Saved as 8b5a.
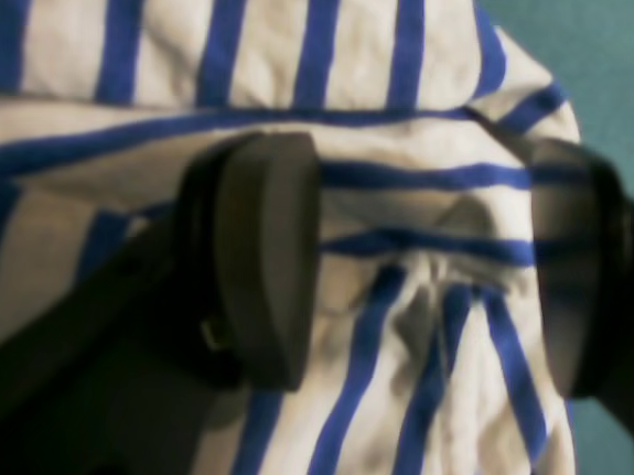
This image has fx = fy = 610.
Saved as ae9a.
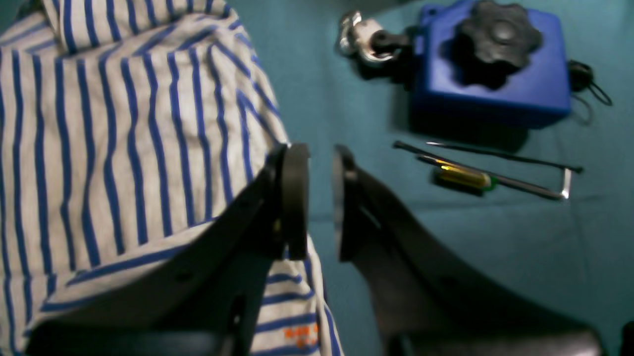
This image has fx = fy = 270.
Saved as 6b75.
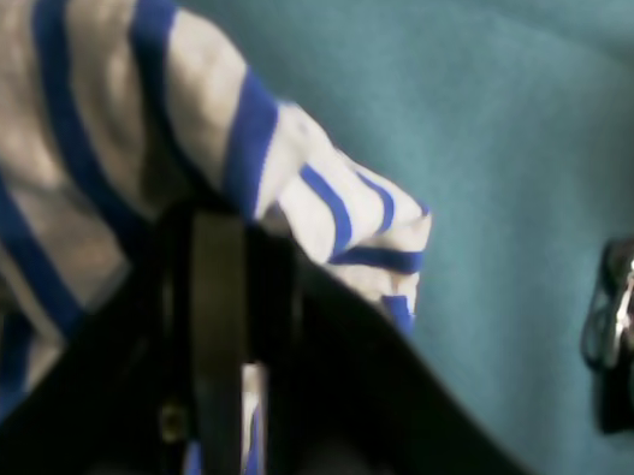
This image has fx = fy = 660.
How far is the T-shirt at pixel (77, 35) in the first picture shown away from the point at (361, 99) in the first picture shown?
About 48 millimetres.

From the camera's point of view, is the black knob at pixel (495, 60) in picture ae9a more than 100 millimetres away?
Yes.

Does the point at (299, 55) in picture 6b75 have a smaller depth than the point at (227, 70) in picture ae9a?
Yes.

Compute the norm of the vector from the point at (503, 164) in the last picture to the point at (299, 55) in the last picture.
About 69 millimetres.

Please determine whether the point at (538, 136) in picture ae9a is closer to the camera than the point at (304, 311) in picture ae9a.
No.

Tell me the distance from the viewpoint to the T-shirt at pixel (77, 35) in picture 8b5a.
About 103 millimetres.

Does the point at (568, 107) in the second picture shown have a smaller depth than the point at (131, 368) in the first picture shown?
No.

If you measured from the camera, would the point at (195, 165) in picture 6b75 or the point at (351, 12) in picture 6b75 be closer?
The point at (195, 165) in picture 6b75.

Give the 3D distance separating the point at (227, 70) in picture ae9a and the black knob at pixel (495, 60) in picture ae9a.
About 208 millimetres.

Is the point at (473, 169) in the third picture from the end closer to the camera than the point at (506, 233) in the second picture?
Yes.

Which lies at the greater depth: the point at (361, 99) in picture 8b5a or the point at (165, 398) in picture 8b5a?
The point at (361, 99) in picture 8b5a.

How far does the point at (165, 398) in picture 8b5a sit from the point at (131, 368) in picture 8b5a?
About 10 millimetres.

